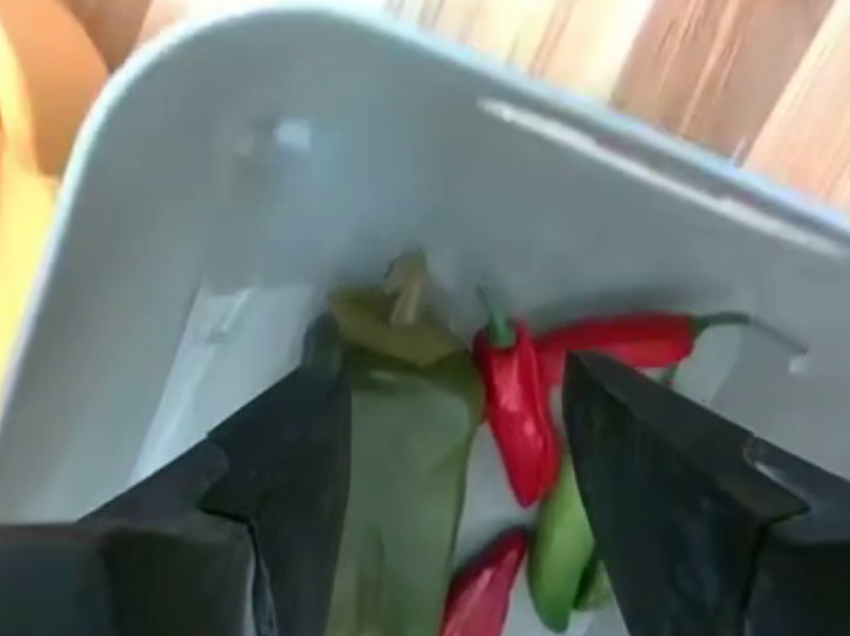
[request] Checking alignment with the grey bin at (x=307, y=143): does the arm go left or right?
[reply] left
[request] Project the fingertip-to-red chili at (x=505, y=352) vector onto the approach axis: how long is it?
[reply] 3.5 cm
[request] If the gripper were to line up with the red chili at (x=505, y=352), would it shift left or right?
[reply] right
[request] Determine the left-right offset of the large green pepper at (x=383, y=344) from the fingertips.
[reply] left: 1.2 cm
[request] Please report the distance between the lens and the large green pepper at (x=383, y=344).
[reply] 13.5 cm
